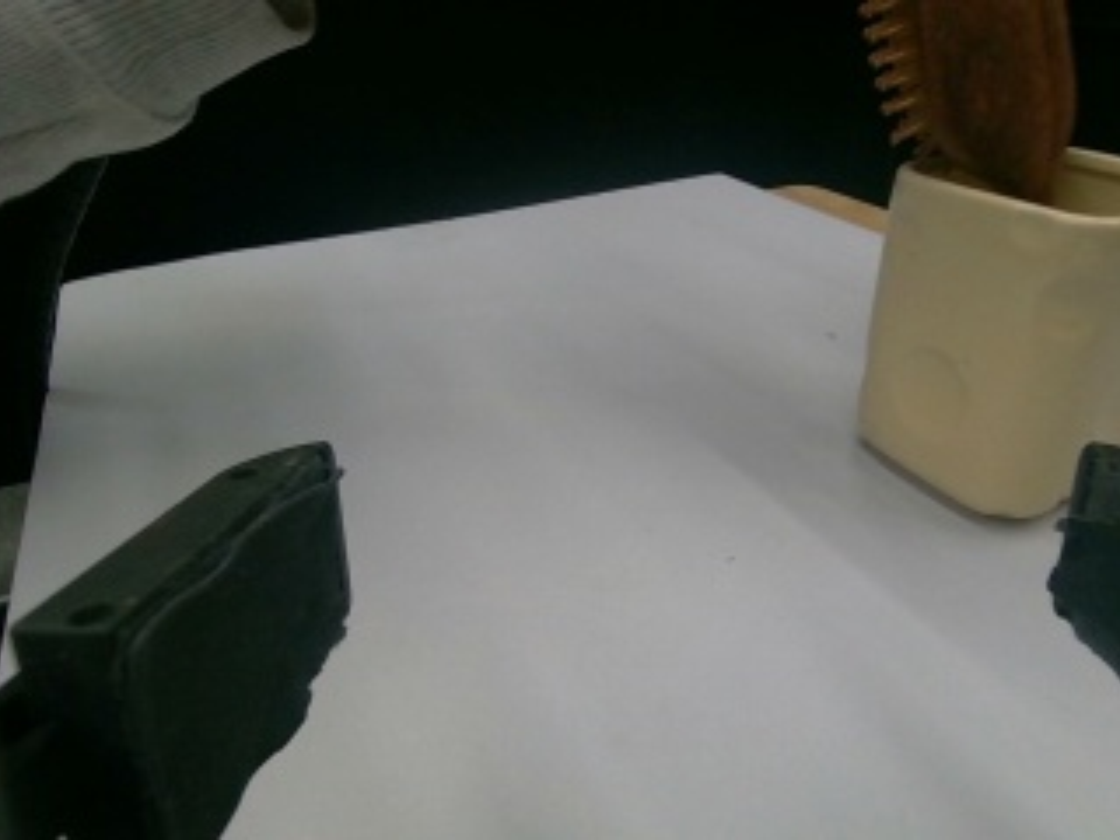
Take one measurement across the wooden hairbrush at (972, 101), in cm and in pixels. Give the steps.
Actual size: about 5.6 cm
Endpoints: (887, 101), (1072, 101)
Apparent size = 1072 - 887 = 185 px
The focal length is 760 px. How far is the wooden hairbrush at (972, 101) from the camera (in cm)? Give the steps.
Depth = focal length * actual size / apparent size = 760 * 5.6 / 185 = 23.0 cm
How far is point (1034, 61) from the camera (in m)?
0.227
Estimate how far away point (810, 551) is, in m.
0.256
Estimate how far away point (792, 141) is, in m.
1.319
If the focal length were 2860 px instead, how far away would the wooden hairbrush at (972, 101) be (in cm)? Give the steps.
Depth = focal length * actual size / apparent size = 2860 * 5.6 / 185 = 86.6 cm
